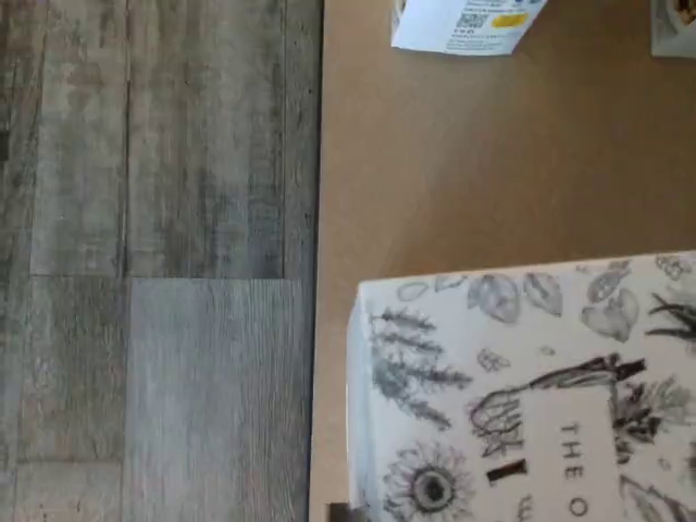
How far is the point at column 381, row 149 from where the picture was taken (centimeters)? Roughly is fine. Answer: around 30cm
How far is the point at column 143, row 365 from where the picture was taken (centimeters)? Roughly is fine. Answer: around 35cm
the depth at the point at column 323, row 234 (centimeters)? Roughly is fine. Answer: around 30cm
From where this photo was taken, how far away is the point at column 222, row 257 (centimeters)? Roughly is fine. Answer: around 37cm
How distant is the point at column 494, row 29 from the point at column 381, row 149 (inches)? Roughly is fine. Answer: around 3in
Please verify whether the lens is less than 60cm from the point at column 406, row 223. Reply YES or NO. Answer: YES
